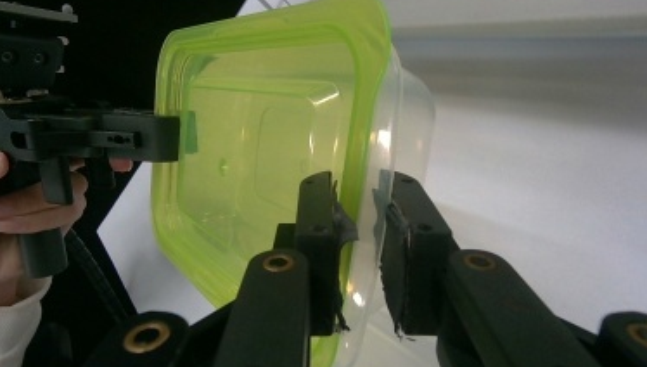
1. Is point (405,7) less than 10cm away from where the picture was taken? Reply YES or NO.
NO.
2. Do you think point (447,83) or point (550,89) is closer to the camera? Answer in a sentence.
In this photo, of point (447,83) and point (550,89), the one closer to the camera is point (550,89).
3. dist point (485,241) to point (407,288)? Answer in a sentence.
A string stretched from point (485,241) to point (407,288) would measure 11.6cm.
